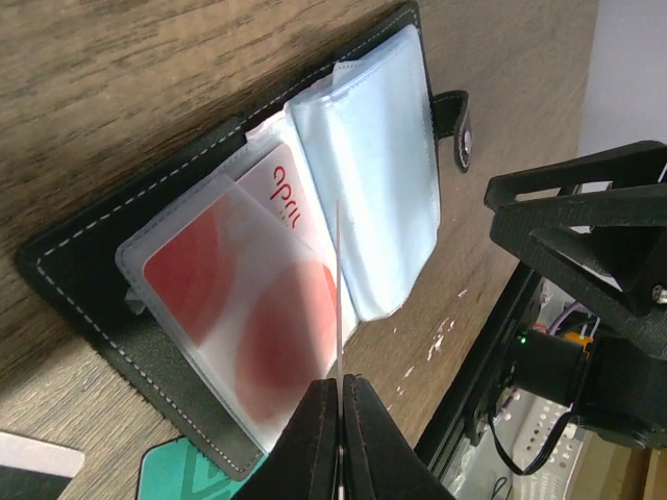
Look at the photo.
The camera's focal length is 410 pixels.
* **distance from camera to point column 604, row 338:** 37.4 cm
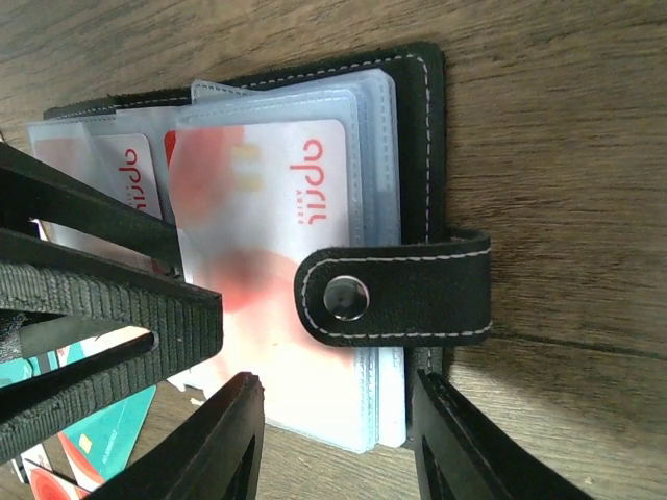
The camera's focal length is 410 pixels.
* **distance from camera to point column 528, row 71:** 8.3 cm
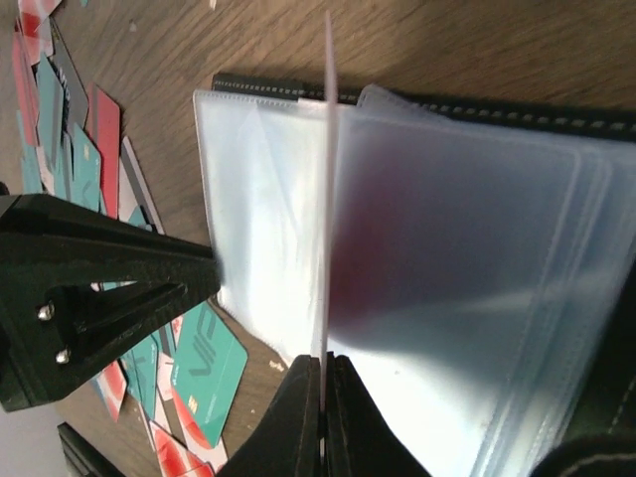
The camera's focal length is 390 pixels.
* **distance from camera to point column 384, row 287:** 11.1 cm
